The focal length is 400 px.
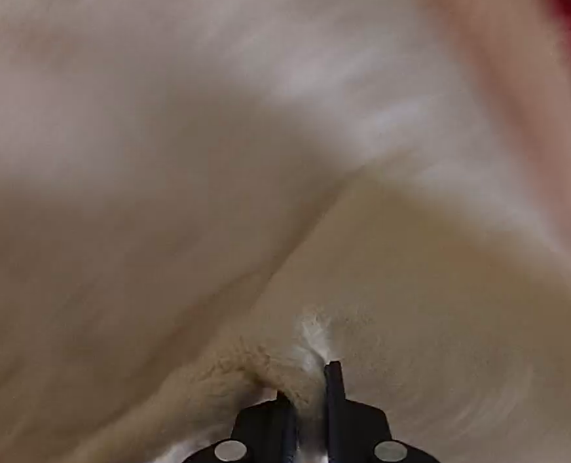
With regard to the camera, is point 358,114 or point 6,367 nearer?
point 6,367

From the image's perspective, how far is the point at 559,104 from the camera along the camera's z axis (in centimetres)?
60.4

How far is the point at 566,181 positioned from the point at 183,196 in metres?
0.762

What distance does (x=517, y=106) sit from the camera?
62.4 centimetres

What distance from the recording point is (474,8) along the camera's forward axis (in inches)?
23.45

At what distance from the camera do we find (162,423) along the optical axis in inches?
4.04

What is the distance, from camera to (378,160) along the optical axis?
0.276 m

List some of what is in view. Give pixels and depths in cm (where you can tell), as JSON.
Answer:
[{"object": "pale floral cover", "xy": [84, 106], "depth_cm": 14.8}, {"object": "cream knitted sweater", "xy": [444, 315]}, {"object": "pink duvet", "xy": [543, 93], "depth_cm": 60.4}]

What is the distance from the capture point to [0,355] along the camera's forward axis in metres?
0.099

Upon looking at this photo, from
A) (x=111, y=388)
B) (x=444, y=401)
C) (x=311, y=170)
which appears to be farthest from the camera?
(x=311, y=170)

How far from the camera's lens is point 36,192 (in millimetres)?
124

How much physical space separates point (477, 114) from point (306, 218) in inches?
16.23

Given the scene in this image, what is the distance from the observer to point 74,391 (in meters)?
0.110

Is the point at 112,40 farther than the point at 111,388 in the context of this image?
Yes

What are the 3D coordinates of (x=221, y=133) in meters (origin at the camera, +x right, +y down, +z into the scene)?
(-0.032, -0.048, 0.191)

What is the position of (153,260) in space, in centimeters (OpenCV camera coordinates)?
(-5.0, 1.0, 14.7)

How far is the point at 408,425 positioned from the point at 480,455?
4.8cm

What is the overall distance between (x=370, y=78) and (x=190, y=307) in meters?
0.257
